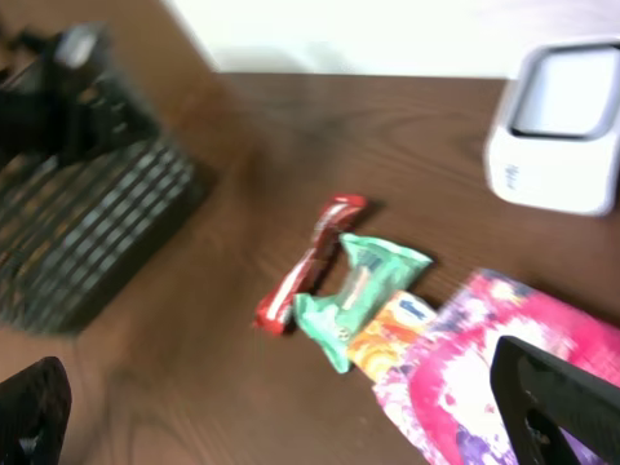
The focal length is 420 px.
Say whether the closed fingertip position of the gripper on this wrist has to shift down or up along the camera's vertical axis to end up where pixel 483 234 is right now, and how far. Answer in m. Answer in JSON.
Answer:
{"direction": "up", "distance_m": 0.033}

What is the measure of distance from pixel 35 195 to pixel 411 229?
43.2cm

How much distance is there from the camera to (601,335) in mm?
256

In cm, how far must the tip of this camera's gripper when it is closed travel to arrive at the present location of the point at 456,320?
23.3

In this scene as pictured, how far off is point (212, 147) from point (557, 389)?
0.736 meters

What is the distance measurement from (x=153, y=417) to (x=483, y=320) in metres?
0.354

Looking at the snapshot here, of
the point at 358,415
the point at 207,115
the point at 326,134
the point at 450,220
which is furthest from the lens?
the point at 207,115

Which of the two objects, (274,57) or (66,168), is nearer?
(66,168)

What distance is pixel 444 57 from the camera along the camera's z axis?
1.719ft

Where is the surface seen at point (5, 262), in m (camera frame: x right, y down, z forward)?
(-0.375, 0.037, 0.480)

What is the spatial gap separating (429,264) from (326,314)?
0.110m

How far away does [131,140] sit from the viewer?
401mm

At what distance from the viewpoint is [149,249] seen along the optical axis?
623 mm

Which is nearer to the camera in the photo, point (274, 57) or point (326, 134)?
point (326, 134)

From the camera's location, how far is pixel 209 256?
565 millimetres

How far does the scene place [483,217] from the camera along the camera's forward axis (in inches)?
15.87

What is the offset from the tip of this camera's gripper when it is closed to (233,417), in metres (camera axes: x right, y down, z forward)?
(-0.065, 0.144, 0.302)

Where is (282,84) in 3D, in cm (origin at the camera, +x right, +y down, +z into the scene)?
(-5.2, -27.2, 76.7)

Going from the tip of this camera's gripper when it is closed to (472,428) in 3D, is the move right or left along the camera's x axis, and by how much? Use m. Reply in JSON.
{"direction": "right", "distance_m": 0.103}

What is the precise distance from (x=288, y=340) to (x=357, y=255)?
0.367 feet

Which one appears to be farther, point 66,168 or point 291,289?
point 66,168

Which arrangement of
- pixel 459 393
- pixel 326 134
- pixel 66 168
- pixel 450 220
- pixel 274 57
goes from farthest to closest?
pixel 274 57 → pixel 326 134 → pixel 66 168 → pixel 450 220 → pixel 459 393

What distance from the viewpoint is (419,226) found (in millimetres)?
432

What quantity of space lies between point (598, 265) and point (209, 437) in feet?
1.186

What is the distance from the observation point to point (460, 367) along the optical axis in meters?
0.276

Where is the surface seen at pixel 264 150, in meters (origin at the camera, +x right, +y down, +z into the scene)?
(-0.074, -0.131, 0.663)

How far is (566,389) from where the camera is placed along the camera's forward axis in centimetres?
7.7
